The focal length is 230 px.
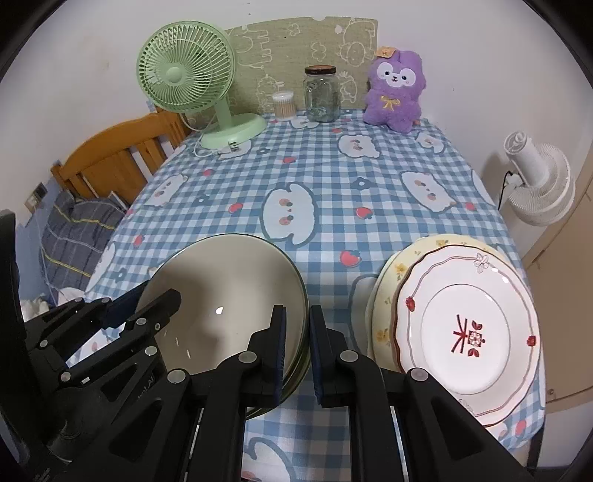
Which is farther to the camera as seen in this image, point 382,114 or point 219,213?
point 382,114

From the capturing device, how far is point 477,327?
0.162m

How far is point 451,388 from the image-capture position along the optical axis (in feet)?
0.438

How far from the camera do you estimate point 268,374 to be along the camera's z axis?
7.1 cm

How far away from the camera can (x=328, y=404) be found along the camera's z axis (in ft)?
0.213

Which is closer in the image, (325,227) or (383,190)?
(325,227)

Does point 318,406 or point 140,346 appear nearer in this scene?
point 140,346

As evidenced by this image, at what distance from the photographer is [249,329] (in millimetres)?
157

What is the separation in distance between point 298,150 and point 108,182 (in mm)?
900

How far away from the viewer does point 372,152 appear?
0.383m

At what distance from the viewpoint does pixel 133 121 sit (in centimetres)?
51.8

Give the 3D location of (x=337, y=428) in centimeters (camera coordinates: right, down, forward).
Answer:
(3.8, 15.3, 15.6)

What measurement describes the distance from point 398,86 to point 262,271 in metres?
0.496

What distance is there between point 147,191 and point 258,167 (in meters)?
0.253

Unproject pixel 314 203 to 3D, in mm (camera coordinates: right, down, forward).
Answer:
(27, -72, 315)

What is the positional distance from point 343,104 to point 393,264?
0.516 metres

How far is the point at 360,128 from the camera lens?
0.447 meters
